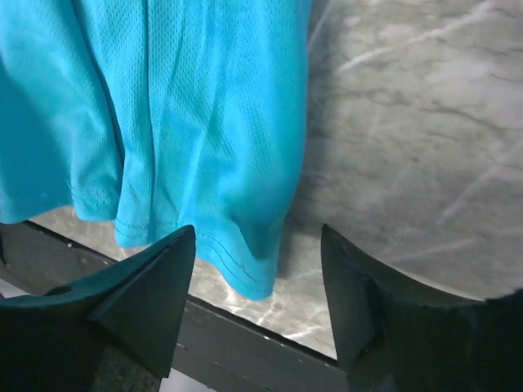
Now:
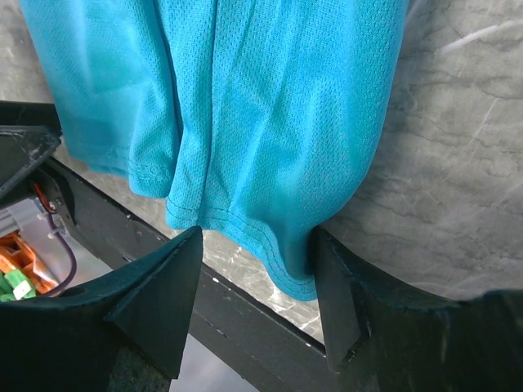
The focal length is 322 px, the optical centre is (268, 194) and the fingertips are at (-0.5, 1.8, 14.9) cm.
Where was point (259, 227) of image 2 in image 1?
[209, 234]
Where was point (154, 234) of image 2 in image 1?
[101, 259]
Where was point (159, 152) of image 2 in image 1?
[104, 175]
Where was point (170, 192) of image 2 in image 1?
[118, 213]
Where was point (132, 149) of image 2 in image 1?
[74, 176]
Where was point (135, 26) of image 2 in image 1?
[66, 57]
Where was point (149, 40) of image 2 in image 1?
[83, 70]
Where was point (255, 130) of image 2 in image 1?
[194, 146]
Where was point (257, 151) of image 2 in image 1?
[198, 165]
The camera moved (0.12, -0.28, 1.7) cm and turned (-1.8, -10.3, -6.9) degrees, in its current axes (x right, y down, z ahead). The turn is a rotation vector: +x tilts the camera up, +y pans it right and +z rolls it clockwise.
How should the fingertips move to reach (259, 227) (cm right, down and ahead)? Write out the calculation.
Same point in image 1: (209, 234)
Lens distortion: small
With the camera's turn undone = (209, 234) rotated by (1.8, 10.3, 6.9) degrees = (264, 219)
Disparity in y = 219 − 227 = -8 px, too small to triangulate
Estimated depth ≈ 15.4 cm
Right of the camera = (x − centre x) × depth / focal length = (259 − 268) × 15.4 / 322 = -0.4 cm
Down from the camera = (y − centre y) × depth / focal length = (227 − 194) × 15.4 / 322 = 1.6 cm
Offset = (right, down, depth) − fingertips = (-0.4, 1.6, 15.4) − (-0.5, 1.8, 14.9) = (0.1, -0.2, 0.5) cm
Between the fingers? maybe
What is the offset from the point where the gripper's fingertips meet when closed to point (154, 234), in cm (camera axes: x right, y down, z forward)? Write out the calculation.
Same point in image 1: (101, 259)
Lens distortion: small, but the shift is too small to rely on once the turn is undone
Estimated depth ≈ 26.5 cm
Right of the camera = (x − centre x) × depth / focal length = (154 − 268) × 26.5 / 322 = -9.4 cm
Down from the camera = (y − centre y) × depth / focal length = (234 − 194) × 26.5 / 322 = 3.3 cm
Offset = (right, down, depth) − fingertips = (-9.4, 3.3, 26.5) − (-0.5, 1.8, 14.9) = (-8.9, 1.5, 11.6) cm
Between the fingers? no
